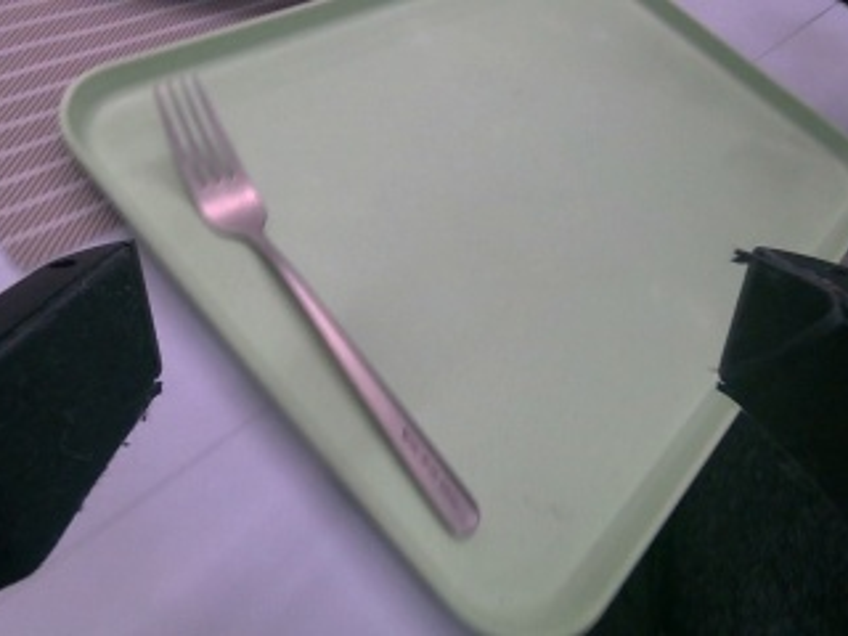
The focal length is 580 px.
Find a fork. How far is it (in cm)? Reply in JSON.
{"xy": [210, 168], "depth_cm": 23.0}
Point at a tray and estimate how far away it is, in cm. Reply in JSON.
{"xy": [523, 160], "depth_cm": 28.1}
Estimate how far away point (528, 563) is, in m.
0.183
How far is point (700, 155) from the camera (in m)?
0.323
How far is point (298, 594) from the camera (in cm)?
16.4
